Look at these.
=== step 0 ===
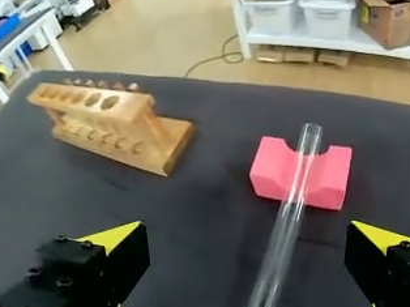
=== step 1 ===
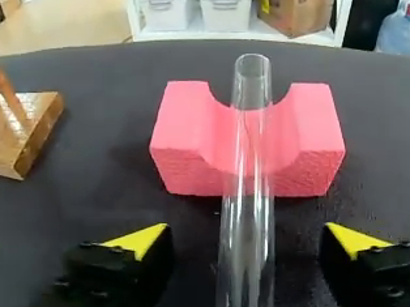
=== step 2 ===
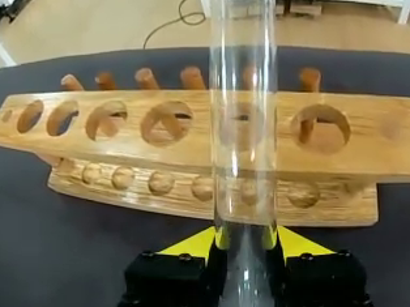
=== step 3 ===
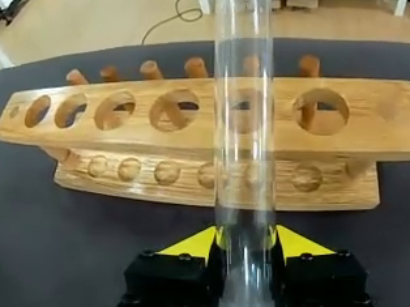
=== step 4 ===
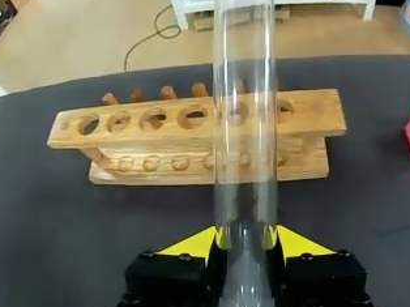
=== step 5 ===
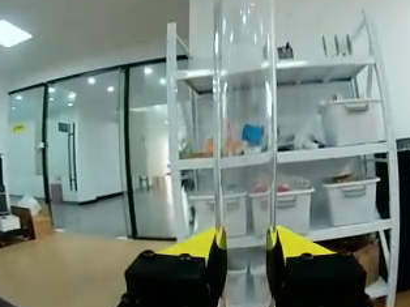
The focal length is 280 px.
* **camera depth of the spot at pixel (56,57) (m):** 3.898
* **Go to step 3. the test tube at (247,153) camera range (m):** 0.090
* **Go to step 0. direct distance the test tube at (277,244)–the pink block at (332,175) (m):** 0.073
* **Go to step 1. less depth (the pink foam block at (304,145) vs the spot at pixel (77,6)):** pink foam block at (304,145)
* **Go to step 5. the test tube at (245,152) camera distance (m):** 0.099
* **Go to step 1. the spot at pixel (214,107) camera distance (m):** 0.128
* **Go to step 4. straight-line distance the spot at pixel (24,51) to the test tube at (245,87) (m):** 2.762
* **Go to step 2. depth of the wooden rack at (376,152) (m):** 0.082
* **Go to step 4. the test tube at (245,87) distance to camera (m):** 0.095
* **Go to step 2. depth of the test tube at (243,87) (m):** 0.087
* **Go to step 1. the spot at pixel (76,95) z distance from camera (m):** 0.198
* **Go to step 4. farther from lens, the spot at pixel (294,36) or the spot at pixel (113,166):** spot at pixel (294,36)
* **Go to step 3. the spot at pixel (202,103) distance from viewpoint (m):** 0.112
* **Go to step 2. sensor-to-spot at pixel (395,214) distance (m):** 0.143
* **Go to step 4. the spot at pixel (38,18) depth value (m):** 2.308
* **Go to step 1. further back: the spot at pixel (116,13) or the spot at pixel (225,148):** spot at pixel (116,13)
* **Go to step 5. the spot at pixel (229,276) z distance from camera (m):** 0.097
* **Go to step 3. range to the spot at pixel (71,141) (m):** 0.125
